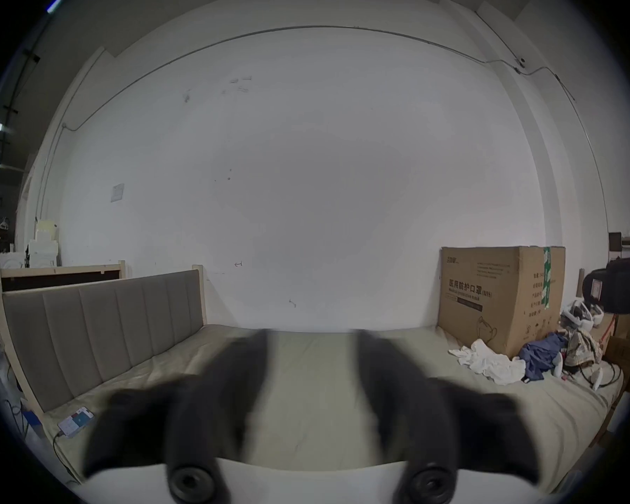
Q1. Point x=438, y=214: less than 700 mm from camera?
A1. No.

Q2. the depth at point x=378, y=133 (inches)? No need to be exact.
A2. Approximately 44 in.

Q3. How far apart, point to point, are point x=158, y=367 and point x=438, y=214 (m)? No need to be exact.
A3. Approximately 1.67 m.

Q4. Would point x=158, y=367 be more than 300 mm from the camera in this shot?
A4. Yes.

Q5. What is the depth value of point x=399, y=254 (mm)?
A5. Approximately 1118 mm.

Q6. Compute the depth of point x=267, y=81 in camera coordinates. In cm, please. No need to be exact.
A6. Approximately 114 cm.

